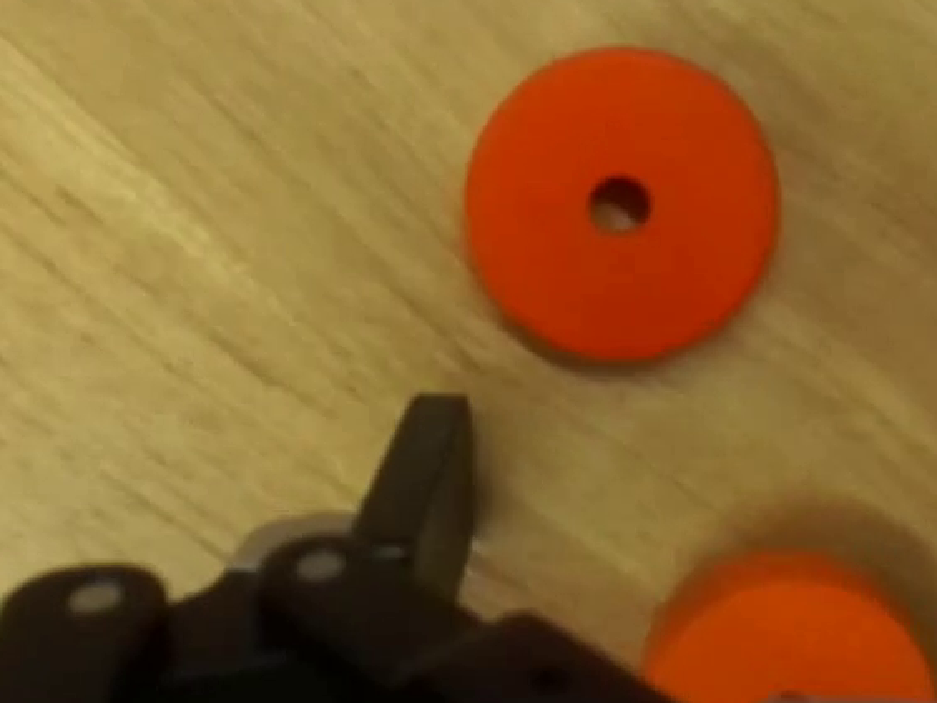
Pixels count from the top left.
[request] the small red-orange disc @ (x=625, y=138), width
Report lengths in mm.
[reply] 36
